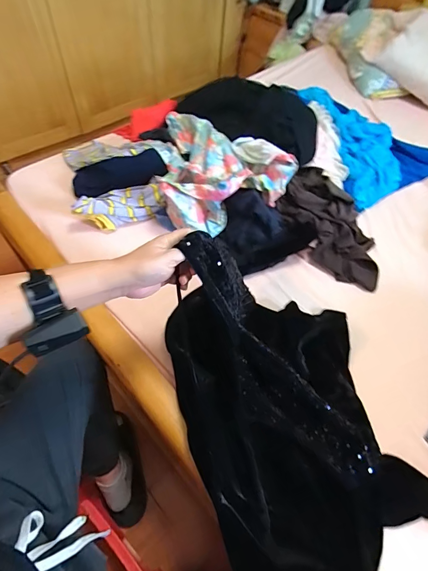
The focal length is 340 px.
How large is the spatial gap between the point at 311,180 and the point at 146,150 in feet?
1.510

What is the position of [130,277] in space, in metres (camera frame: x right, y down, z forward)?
(-0.112, -0.011, 0.450)

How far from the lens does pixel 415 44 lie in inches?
51.00

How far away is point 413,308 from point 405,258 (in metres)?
0.177

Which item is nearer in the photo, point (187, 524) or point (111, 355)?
point (111, 355)

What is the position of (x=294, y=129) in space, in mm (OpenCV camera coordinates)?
(216, -418, 904)

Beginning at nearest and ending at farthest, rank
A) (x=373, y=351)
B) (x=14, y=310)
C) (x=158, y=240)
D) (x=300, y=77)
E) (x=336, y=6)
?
(x=14, y=310)
(x=158, y=240)
(x=373, y=351)
(x=300, y=77)
(x=336, y=6)

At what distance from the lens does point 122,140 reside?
107.5 centimetres

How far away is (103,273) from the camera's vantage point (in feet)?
1.458

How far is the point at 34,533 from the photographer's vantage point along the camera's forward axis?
384mm

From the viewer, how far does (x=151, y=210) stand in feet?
2.992

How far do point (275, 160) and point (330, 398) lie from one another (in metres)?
0.555

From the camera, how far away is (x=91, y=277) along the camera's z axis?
440 mm

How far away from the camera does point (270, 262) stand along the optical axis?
0.840 m

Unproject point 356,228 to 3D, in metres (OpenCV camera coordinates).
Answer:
(0.375, -0.150, 0.886)

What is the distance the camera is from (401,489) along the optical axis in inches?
22.41

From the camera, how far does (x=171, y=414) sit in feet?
2.043

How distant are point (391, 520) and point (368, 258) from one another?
1.831 feet

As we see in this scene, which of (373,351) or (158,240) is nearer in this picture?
(158,240)

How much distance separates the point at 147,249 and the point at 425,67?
1.489 meters

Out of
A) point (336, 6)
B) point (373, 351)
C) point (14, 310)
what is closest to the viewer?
point (14, 310)

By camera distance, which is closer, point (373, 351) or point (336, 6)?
point (373, 351)

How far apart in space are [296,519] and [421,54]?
162.6cm
